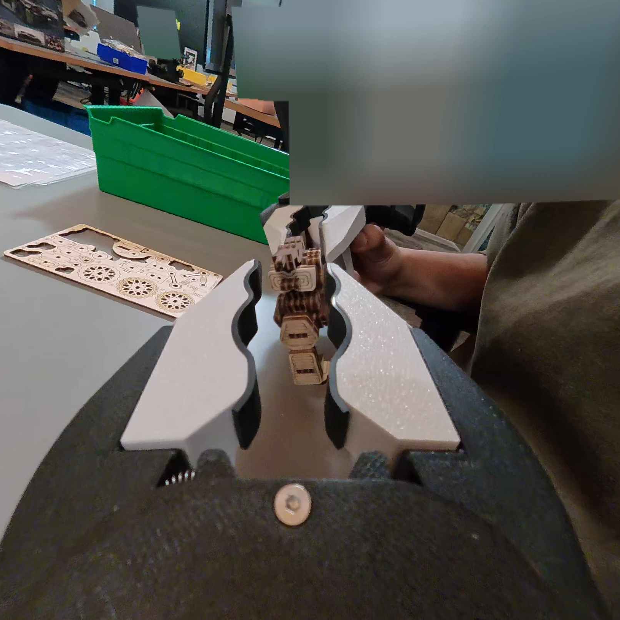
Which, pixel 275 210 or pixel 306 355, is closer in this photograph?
pixel 306 355

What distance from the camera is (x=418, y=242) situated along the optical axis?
3607mm

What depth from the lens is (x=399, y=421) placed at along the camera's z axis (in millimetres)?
70

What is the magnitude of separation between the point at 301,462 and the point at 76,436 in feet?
0.533

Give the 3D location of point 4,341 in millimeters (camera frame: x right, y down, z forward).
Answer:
(-198, 20, 194)

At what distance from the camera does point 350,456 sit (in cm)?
21.9

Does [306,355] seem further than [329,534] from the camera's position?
Yes

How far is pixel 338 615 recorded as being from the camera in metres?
0.042

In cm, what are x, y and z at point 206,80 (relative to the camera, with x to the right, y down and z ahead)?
(-129.6, -286.0, 366.3)

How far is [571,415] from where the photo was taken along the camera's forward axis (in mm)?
177

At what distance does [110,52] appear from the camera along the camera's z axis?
2174mm

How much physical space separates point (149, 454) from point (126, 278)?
0.267 meters

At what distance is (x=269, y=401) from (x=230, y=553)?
19.0 cm

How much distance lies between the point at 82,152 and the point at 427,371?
25.71 inches

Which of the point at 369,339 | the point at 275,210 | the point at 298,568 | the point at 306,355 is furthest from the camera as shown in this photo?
the point at 275,210

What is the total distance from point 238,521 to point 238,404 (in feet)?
0.082

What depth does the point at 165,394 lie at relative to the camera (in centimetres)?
7.3

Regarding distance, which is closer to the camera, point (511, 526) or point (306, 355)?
point (511, 526)

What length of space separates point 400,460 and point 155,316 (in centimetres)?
24.7

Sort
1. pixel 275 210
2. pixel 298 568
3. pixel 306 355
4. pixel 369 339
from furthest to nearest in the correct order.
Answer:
pixel 275 210
pixel 306 355
pixel 369 339
pixel 298 568

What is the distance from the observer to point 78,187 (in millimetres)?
394

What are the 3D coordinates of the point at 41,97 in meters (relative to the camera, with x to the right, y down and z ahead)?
(-2.070, -1.639, 2.220)

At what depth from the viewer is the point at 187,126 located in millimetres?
530
